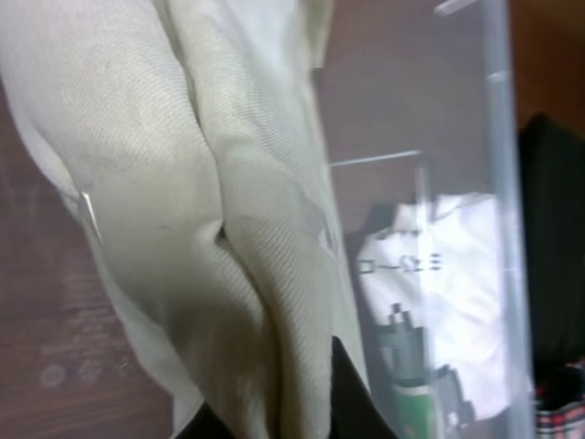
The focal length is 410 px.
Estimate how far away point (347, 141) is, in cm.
30.4
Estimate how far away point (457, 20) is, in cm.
17.9
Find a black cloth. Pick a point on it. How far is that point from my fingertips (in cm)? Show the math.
Where the fingertips would meet: at (290, 358), depth ≈ 9.5 cm
Black cloth: at (566, 163), depth ≈ 41.3 cm
Forward = object depth − fingertip depth = 41.3 − 9.5 = 31.8 cm
Right of the fingertips ≈ 28.0 cm
Down from the fingertips ≈ -8.5 cm
Distance = √(forward² + right² + down²) = √(31.8² + 28.0² + (-8.5)²) = 43.2 cm
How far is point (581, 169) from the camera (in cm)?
42.8
